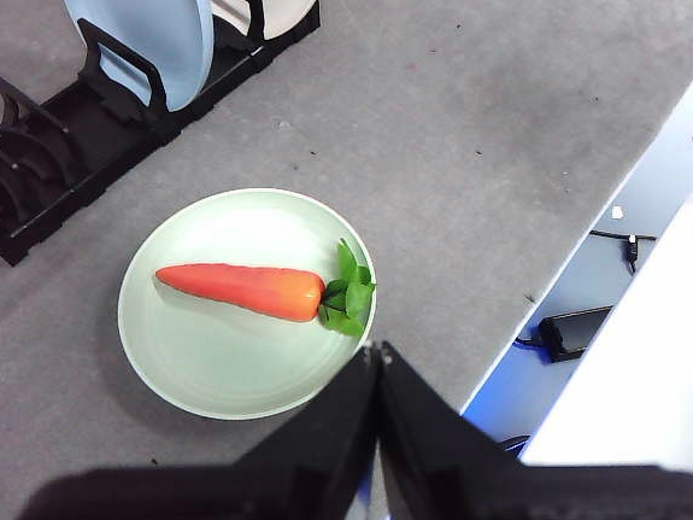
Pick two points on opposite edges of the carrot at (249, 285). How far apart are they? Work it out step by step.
Actual size ≈ 13.7 cm
Edges: (161, 268), (321, 300)
Size in pixels = √((321 − 161)² + (300 − 268)²) = 163 px
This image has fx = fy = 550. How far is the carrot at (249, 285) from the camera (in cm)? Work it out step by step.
Distance from the camera = focal length × actual size ÷ size in pixels = 550 × 13.7 ÷ 163 = 46.2 cm
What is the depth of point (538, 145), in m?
0.56
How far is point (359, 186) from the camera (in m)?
0.53
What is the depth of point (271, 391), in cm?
42.0
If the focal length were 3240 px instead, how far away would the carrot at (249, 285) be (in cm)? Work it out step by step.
Distance from the camera = focal length × actual size ÷ size in pixels = 3240 × 13.7 ÷ 163 = 272.3 cm
